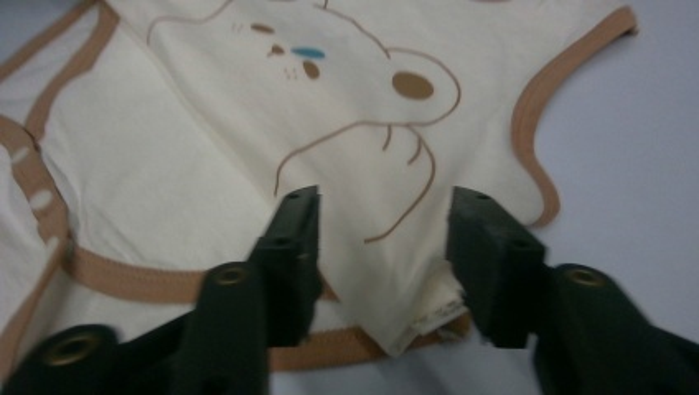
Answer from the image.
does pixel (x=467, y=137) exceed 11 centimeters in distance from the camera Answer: yes
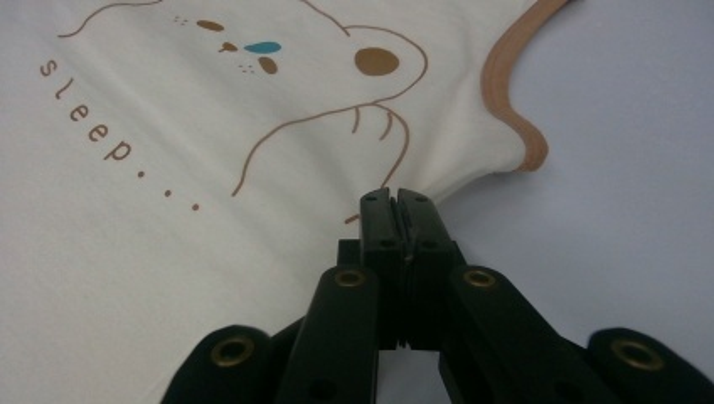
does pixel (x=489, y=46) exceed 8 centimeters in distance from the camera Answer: yes
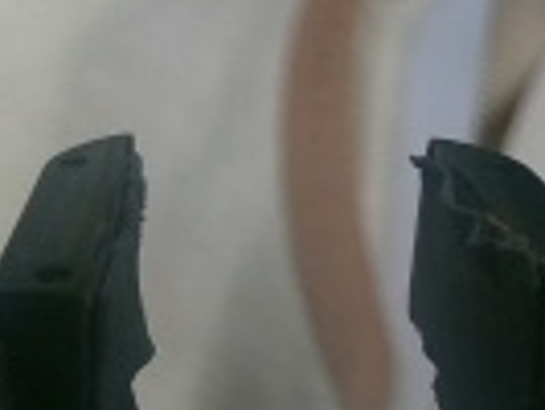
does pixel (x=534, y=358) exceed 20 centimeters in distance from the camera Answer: no
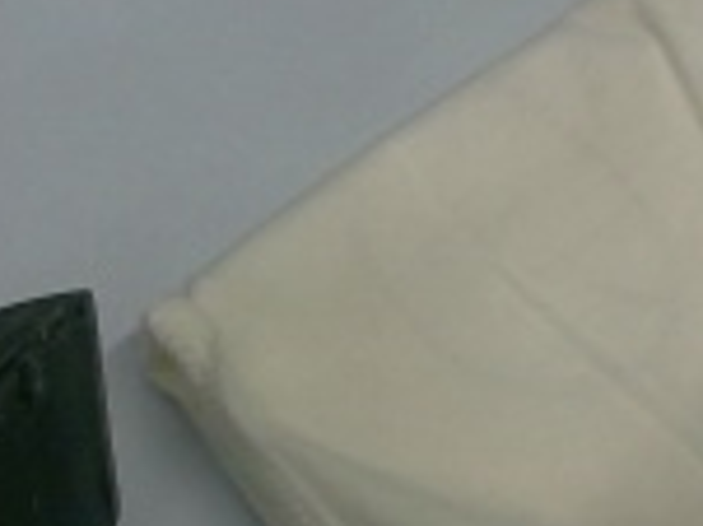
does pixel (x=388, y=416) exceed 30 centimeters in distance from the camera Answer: no
